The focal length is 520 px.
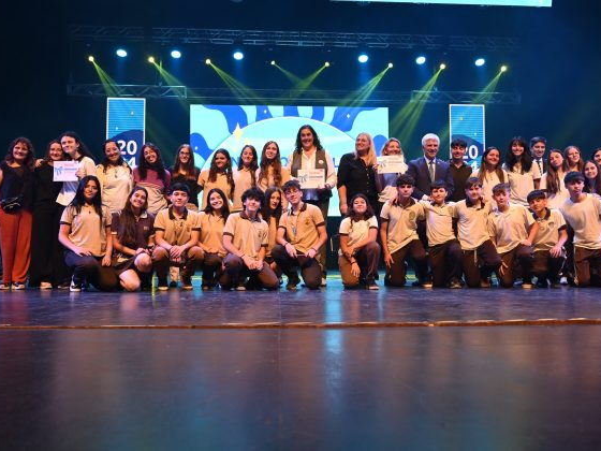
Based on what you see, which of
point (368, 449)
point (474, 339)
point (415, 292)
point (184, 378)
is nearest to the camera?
point (368, 449)

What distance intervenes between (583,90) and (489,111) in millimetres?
1604

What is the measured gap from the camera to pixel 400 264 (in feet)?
16.6

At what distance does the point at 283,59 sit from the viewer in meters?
9.51

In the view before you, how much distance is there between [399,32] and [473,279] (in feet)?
19.2

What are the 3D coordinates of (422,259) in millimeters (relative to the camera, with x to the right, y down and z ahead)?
(1202, 333, 5050)

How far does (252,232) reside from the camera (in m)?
4.77

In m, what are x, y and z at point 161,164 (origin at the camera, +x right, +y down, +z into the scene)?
(-1.43, -0.63, 5.42)

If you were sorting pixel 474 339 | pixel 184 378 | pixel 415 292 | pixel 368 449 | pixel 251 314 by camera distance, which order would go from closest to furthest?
pixel 368 449
pixel 184 378
pixel 474 339
pixel 251 314
pixel 415 292

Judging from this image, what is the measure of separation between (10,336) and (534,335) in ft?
7.32

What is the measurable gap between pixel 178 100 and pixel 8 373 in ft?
27.4

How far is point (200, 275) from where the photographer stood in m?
7.74

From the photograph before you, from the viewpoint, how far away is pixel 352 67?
31.3 feet

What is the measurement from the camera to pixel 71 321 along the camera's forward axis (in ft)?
8.65

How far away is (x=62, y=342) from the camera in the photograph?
213 centimetres

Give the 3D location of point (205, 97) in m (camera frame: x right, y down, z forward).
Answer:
(-1.69, -2.29, 9.33)

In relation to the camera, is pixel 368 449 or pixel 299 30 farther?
pixel 299 30

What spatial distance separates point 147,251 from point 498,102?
23.4 ft

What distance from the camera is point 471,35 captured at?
9.01 meters

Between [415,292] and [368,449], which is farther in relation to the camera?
[415,292]

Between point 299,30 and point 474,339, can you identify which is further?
point 299,30

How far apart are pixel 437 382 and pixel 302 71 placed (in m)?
8.75

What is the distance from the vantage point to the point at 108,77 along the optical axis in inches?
363
